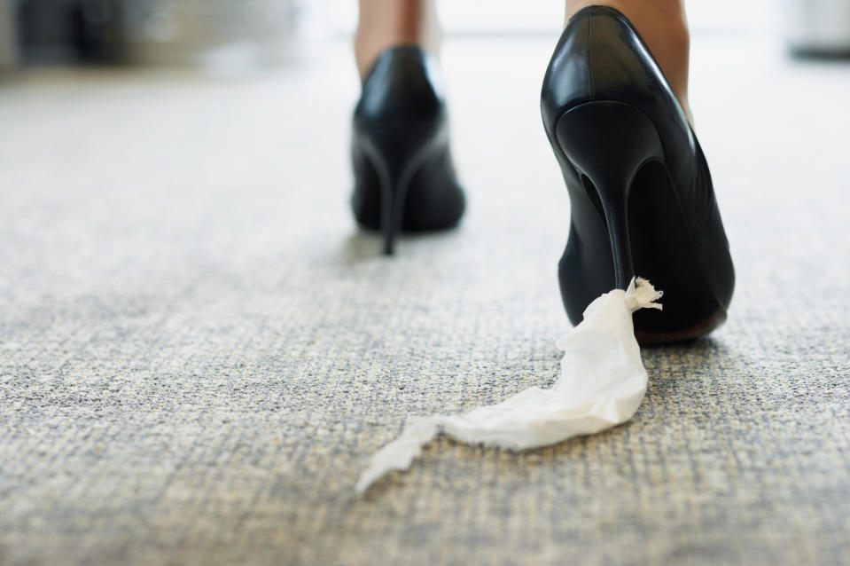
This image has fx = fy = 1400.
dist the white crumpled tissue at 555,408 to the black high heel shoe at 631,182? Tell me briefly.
My estimate is 13.8 centimeters.

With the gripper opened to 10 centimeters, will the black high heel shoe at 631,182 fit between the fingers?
Yep

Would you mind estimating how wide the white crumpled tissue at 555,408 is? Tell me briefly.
The white crumpled tissue at 555,408: about 4.4 centimeters.

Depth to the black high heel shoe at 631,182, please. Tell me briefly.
The black high heel shoe at 631,182 sits about 71.5 centimeters away.

